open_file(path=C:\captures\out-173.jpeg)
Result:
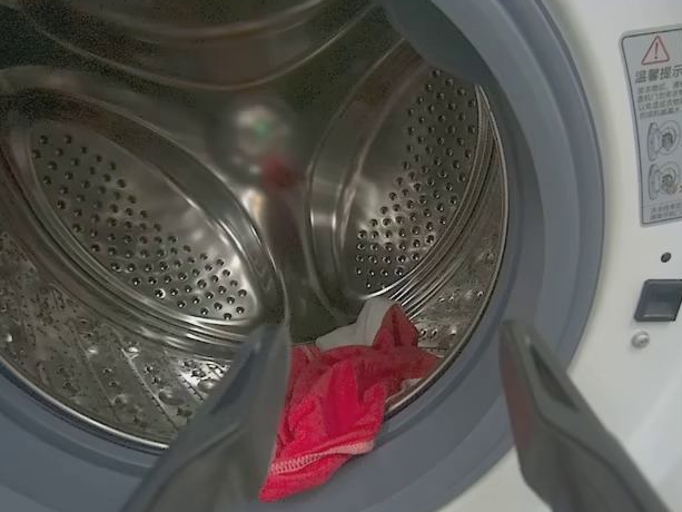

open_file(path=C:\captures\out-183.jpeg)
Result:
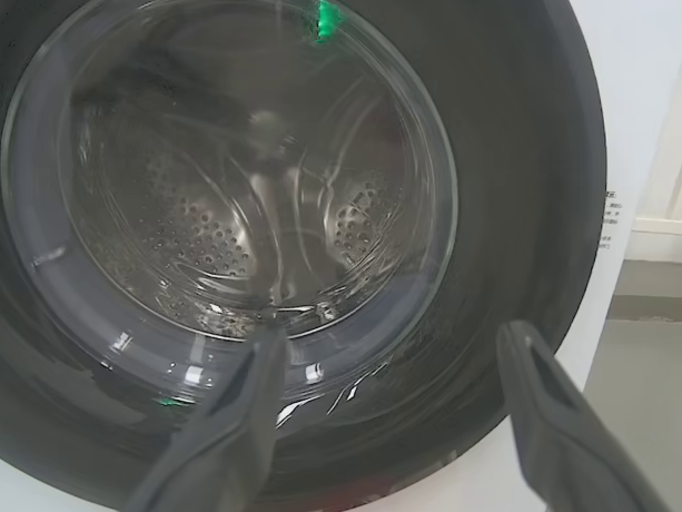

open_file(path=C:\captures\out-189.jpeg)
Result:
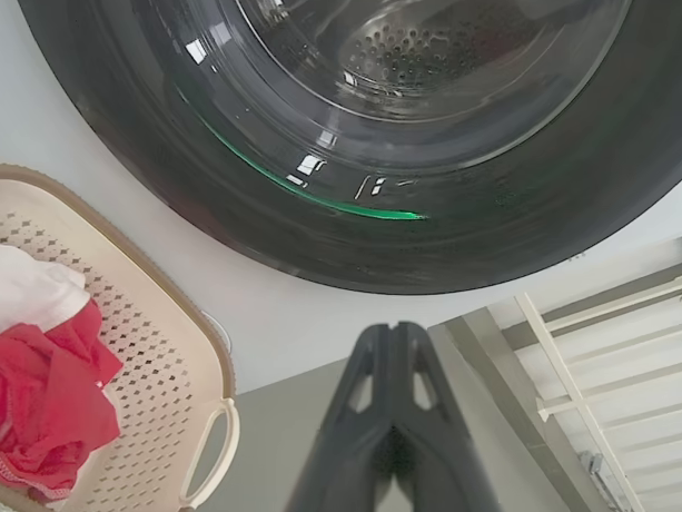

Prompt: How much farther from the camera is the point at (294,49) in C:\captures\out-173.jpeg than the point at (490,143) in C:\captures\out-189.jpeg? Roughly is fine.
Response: 7 centimetres

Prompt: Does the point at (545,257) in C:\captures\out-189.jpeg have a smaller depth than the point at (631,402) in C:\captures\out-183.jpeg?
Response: yes

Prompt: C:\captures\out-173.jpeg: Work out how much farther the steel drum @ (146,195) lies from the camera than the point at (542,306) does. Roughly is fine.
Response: roughly 31 centimetres

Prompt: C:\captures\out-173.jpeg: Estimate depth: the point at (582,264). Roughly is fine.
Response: roughly 23 centimetres

